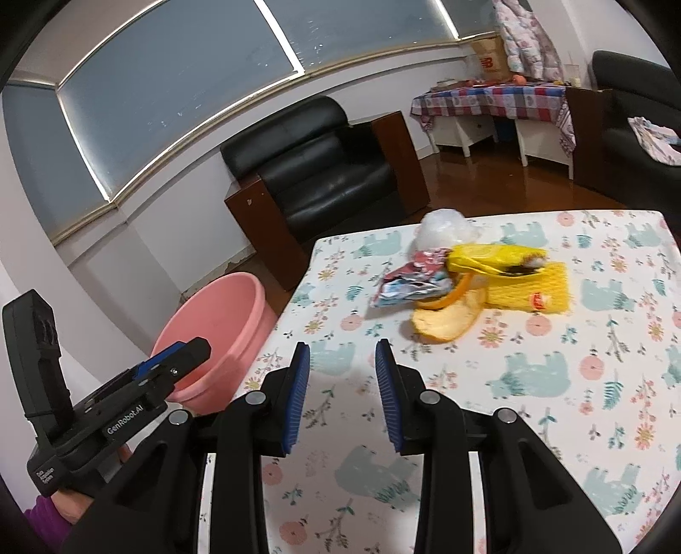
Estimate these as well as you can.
Question: the depth at the spot at [434, 240], in cm?
Answer: 24 cm, roughly.

Question: closer one? the spot at [267, 471] / the spot at [144, 162]
Answer: That would be the spot at [267, 471].

Question: Between the spot at [144, 263] and the spot at [440, 120], which is nearer the lens?
Answer: The spot at [144, 263] is closer to the camera.

Question: Please give distance of the spot at [511, 172] from the spot at [319, 229]. [cm]
Answer: Around 124 cm.

Question: Distance of the spot at [511, 172] from the lens, in cm?
Answer: The camera is 127 cm from the spot at [511, 172].

